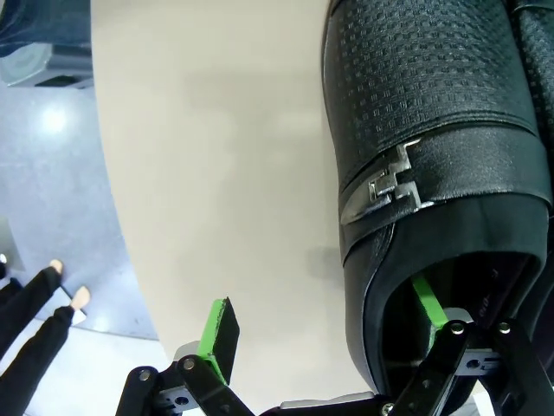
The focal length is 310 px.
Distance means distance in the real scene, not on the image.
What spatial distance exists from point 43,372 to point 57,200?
795mm

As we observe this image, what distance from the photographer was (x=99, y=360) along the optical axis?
1.541 meters

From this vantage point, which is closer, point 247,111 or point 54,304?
point 247,111

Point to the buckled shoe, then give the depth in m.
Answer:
[433, 130], 0.090 m

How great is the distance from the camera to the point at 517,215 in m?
0.075

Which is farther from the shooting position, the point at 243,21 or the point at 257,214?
the point at 257,214

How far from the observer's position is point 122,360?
151.6 centimetres

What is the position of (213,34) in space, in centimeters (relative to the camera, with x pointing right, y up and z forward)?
(-3.7, 9.8, 13.9)

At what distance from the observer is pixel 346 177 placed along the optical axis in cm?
12.5

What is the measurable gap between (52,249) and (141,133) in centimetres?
159.3

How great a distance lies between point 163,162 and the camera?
6.66 inches

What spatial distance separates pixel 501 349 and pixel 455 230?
0.146 ft

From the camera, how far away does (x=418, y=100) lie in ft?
0.308

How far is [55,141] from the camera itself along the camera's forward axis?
105.8 centimetres

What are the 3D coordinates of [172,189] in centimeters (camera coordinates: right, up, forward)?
(-6.6, 2.0, 17.6)

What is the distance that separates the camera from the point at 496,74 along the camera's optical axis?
0.085 metres

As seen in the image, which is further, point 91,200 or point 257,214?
point 91,200

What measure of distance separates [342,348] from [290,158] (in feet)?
0.483
